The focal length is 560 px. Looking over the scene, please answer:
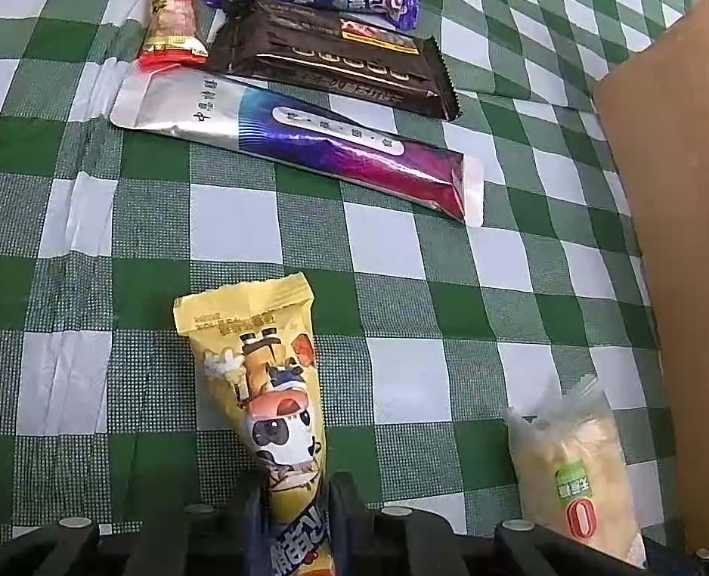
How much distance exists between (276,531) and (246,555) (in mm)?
42

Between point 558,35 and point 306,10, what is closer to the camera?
point 306,10

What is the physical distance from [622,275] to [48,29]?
311 mm

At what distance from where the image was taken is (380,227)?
228mm

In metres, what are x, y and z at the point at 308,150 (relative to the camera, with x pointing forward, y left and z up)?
(0.215, 0.017, 0.054)

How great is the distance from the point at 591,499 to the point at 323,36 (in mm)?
222

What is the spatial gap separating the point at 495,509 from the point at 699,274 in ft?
0.577

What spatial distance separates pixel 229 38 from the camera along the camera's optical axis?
22.6cm

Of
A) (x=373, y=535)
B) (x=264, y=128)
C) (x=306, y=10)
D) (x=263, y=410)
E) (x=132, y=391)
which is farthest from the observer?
(x=306, y=10)

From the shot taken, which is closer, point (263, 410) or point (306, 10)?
point (263, 410)

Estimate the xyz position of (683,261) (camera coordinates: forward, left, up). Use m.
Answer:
(0.275, -0.184, 0.019)

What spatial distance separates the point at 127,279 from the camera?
0.562 ft

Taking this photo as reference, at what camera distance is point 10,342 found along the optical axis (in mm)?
146

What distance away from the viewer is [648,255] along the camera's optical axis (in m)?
0.300

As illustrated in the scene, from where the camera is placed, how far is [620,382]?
0.255 meters

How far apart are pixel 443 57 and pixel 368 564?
0.909ft

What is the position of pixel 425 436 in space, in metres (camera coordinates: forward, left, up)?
(0.196, -0.026, -0.053)

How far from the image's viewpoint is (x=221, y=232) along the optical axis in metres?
0.194

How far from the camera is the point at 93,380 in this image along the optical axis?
15.3cm

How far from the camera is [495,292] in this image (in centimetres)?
24.2

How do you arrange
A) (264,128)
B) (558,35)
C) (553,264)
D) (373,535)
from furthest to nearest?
1. (558,35)
2. (553,264)
3. (264,128)
4. (373,535)

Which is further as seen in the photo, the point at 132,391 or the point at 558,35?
the point at 558,35

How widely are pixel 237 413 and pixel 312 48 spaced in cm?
16.9
